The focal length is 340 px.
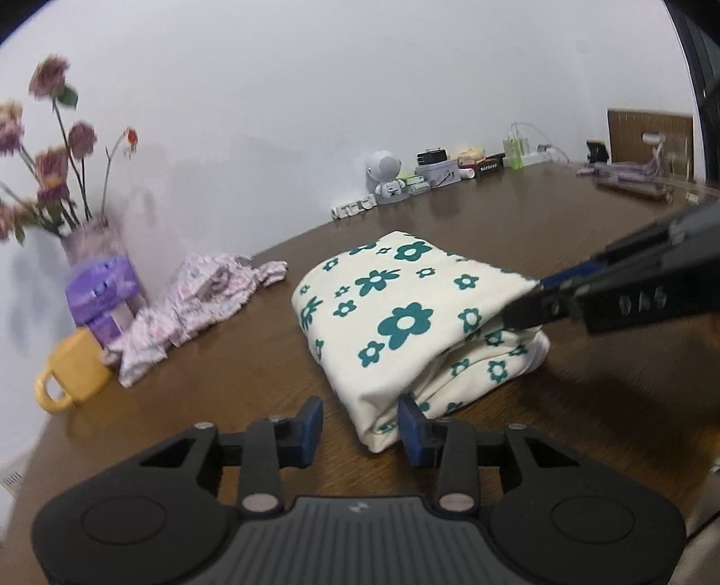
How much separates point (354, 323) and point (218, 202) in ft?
2.08

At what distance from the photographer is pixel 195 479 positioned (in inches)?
2.53

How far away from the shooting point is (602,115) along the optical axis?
1072mm

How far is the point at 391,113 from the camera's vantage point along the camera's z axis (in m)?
0.77

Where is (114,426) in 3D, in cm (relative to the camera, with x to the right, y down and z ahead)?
(-26.1, 10.6, 27.6)

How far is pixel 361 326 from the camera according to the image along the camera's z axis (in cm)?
19.7

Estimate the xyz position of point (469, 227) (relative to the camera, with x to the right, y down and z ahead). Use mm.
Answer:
(160, -145, 457)

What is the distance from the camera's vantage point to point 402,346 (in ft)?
0.57

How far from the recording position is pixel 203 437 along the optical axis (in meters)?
0.09

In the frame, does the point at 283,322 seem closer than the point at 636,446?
No

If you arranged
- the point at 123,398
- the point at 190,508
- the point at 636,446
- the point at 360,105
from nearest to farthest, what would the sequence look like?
the point at 190,508 < the point at 636,446 < the point at 123,398 < the point at 360,105

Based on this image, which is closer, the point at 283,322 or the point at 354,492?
the point at 354,492

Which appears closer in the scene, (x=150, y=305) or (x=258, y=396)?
(x=258, y=396)

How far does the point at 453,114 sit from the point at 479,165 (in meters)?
0.20

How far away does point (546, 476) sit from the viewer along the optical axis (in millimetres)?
63

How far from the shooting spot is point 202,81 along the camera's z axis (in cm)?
54.8

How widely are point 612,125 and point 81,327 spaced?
1735mm

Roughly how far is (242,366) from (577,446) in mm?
277

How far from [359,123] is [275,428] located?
2.777 feet

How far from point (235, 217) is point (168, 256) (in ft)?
0.59

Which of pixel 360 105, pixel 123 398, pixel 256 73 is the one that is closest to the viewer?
pixel 123 398

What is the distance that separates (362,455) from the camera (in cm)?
17.9

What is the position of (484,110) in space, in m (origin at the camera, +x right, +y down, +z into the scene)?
(0.406, -0.705, 0.871)
